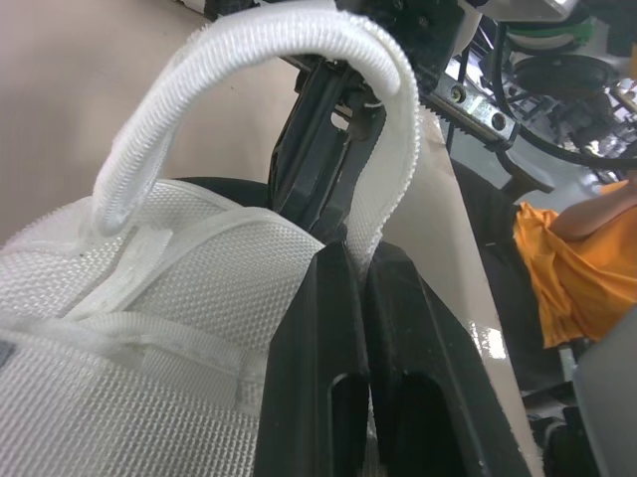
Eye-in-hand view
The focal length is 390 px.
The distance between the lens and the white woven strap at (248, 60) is 6 cm.
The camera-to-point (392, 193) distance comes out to 7 cm.
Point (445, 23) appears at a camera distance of 13 cm.
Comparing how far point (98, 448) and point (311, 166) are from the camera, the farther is point (311, 166).
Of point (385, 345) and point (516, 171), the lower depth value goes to point (385, 345).
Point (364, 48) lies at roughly 6 cm from the camera.
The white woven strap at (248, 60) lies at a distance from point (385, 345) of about 5 cm.
